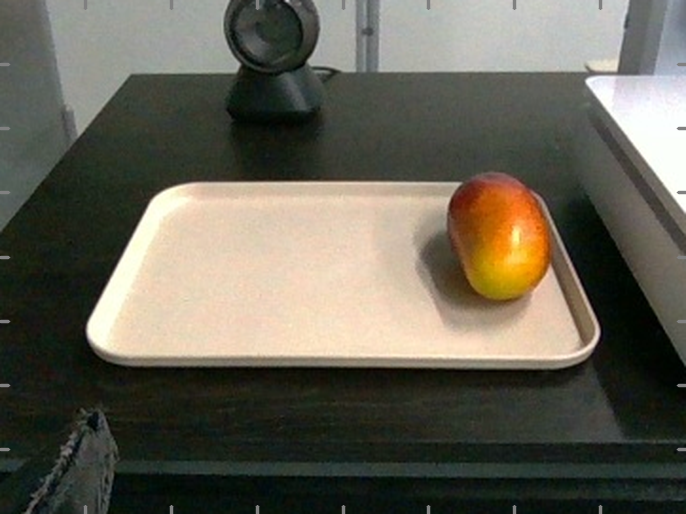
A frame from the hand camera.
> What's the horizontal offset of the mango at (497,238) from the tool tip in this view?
8.4 centimetres right
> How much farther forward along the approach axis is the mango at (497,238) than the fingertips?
Around 32.6 centimetres
